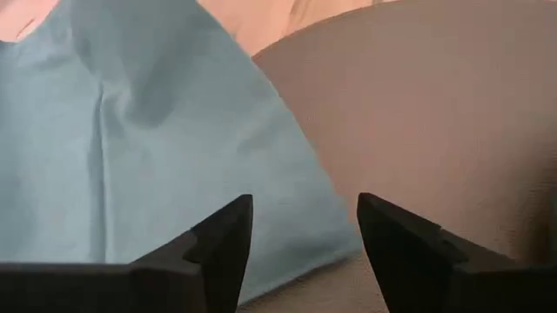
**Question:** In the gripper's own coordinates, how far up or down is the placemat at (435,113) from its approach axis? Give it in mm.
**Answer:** The gripper should go 25 mm up.

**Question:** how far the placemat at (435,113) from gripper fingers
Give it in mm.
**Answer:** 107 mm away.

